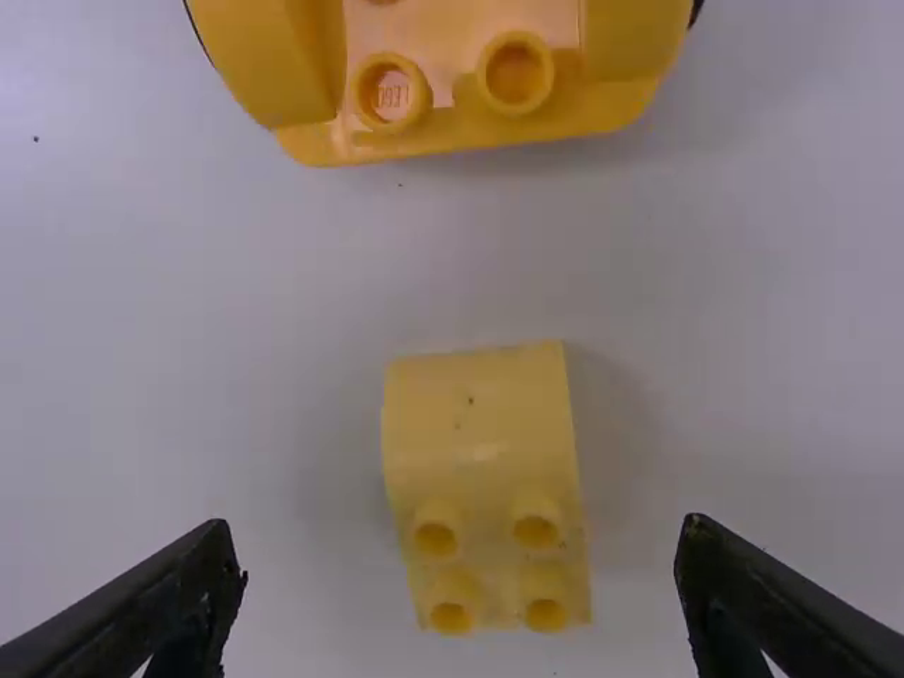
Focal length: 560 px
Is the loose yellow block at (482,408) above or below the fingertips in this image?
Above.
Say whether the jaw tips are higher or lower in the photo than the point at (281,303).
Lower.
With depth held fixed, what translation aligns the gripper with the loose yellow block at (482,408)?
Right 0.4 cm, up 2.8 cm.
